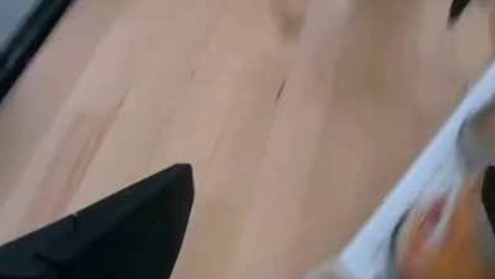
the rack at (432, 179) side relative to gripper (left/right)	Right
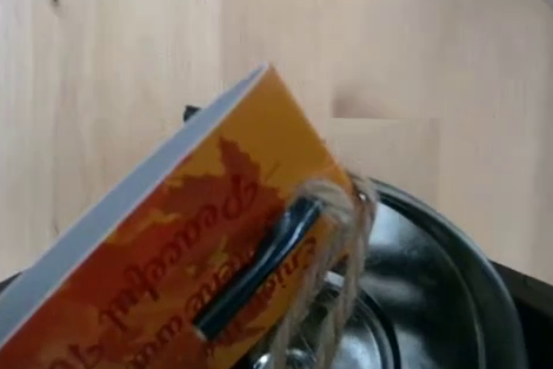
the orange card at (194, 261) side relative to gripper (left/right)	Left
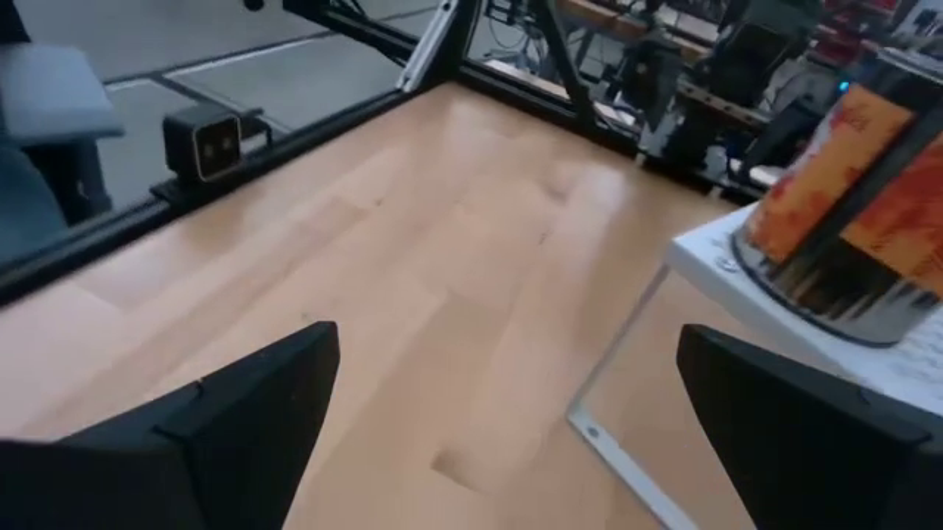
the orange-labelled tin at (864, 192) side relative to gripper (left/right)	Right
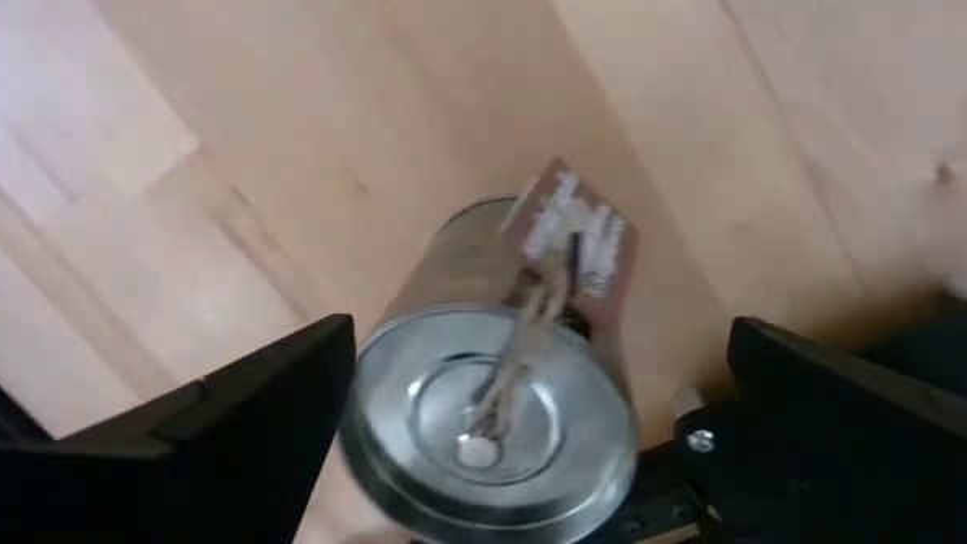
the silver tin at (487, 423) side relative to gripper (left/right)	Left
